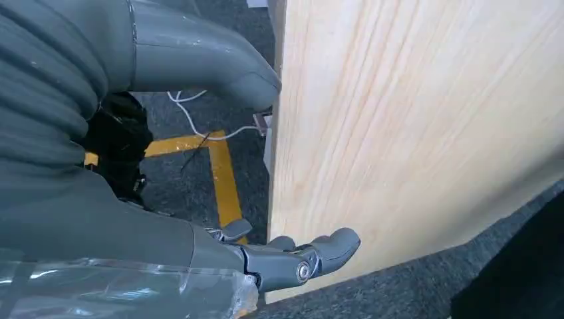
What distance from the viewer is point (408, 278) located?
0.768 meters

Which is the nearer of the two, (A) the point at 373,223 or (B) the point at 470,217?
(A) the point at 373,223

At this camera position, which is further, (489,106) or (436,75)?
(489,106)

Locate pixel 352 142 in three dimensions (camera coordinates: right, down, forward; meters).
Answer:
(0.067, -0.018, 0.273)

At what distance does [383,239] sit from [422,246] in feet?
0.688

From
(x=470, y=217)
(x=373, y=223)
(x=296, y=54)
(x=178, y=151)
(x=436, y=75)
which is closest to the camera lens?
(x=296, y=54)

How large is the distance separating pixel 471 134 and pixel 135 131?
0.440m

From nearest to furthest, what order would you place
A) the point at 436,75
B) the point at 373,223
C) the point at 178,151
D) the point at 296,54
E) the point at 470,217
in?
the point at 296,54 → the point at 436,75 → the point at 373,223 → the point at 470,217 → the point at 178,151

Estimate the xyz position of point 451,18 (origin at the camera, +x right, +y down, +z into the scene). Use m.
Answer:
(0.115, -0.098, 0.194)

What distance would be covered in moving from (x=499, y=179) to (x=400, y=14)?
0.443 meters

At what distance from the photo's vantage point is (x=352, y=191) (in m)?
0.353

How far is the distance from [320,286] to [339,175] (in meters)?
0.496

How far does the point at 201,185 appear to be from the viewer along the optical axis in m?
0.867

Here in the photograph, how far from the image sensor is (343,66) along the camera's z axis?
0.653ft

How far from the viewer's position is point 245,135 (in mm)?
997

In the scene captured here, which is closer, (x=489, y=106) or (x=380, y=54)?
(x=380, y=54)

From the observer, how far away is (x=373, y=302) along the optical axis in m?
0.721

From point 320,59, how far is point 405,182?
252 millimetres

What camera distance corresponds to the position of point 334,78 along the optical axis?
0.205 m

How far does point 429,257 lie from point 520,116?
1.943ft

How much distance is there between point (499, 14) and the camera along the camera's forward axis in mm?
205

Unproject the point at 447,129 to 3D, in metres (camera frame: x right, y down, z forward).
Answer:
(0.175, -0.034, 0.304)

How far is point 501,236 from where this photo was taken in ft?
2.884
